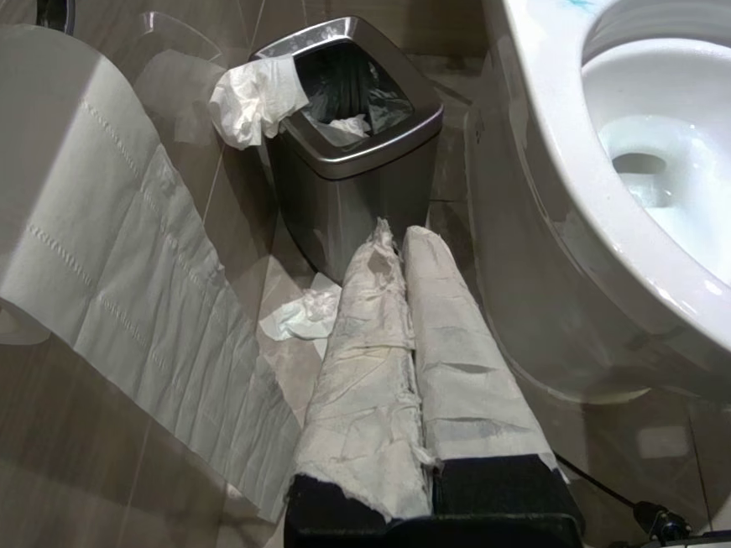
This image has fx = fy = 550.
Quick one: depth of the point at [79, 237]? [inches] Approx. 7 in.
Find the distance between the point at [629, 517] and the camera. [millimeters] Approx. 674 mm.
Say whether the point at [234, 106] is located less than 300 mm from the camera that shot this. Nope.
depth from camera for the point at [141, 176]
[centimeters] Approx. 22 cm.
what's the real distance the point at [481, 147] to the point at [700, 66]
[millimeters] Approx. 332 mm.
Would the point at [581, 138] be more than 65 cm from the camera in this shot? Nope.
